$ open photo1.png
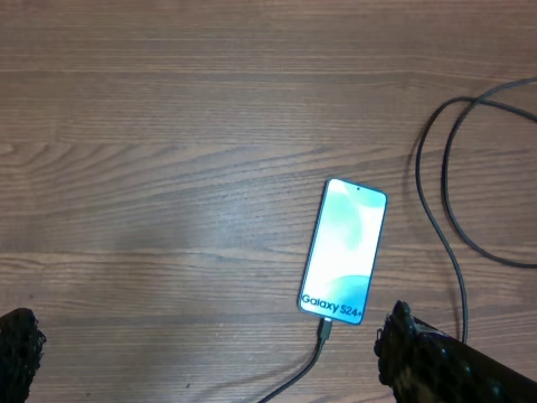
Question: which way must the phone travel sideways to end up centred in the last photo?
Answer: left

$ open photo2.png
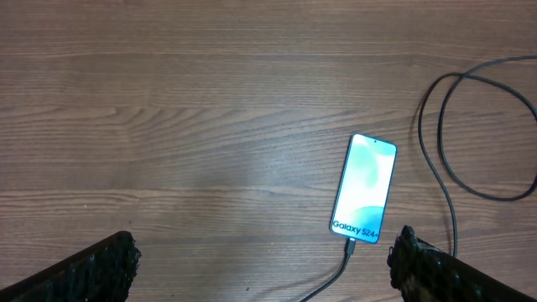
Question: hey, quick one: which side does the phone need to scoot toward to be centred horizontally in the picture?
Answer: left

